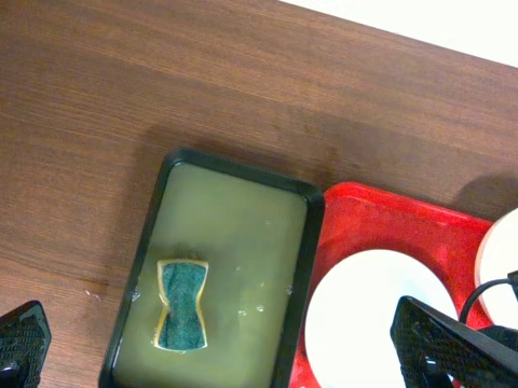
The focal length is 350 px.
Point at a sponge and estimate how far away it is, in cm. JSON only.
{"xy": [182, 273], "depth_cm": 37.3}
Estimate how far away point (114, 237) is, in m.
0.40
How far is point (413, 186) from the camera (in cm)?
45.6
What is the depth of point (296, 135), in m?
0.45
